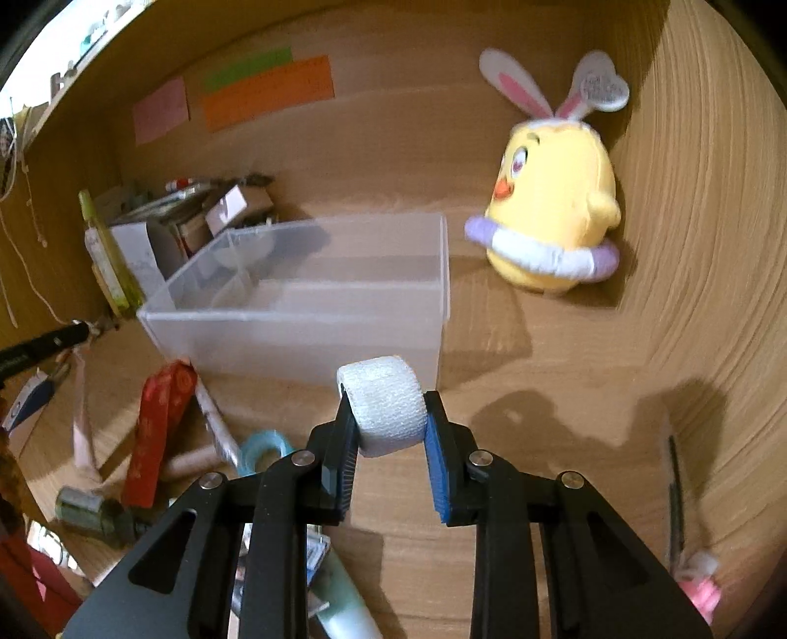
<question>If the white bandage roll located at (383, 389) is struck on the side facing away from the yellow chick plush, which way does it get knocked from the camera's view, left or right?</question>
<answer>right</answer>
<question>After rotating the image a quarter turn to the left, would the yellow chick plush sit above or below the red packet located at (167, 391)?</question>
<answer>above</answer>
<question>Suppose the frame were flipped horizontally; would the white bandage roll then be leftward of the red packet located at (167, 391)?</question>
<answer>yes</answer>
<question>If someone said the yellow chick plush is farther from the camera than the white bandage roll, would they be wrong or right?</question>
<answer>right</answer>
